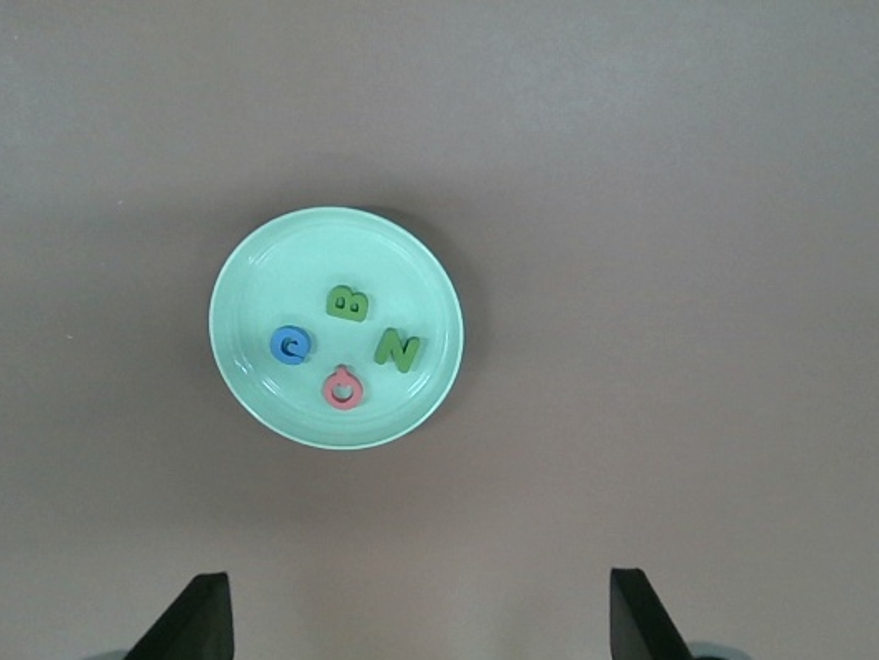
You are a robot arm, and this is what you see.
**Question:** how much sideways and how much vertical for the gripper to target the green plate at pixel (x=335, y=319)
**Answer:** Left by 0.089 m / up by 0.041 m

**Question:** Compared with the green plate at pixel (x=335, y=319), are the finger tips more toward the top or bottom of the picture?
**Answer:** Bottom

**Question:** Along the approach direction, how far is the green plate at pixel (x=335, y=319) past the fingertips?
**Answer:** 0.366 m

